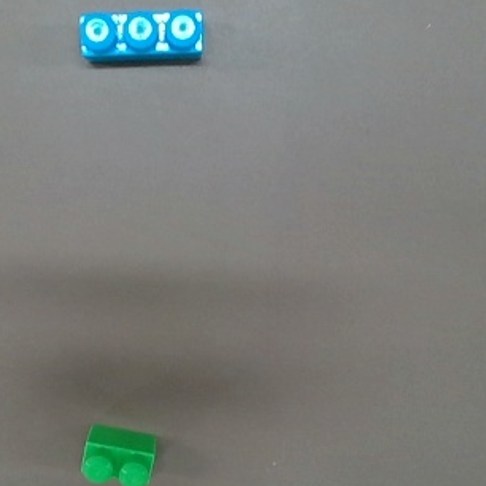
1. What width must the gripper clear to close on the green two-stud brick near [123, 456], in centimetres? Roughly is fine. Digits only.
5
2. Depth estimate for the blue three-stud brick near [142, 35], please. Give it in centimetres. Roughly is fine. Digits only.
46
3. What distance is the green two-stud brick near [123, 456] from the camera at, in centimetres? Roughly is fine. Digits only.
55
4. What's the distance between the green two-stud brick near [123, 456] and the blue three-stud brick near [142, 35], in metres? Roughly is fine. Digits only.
0.35
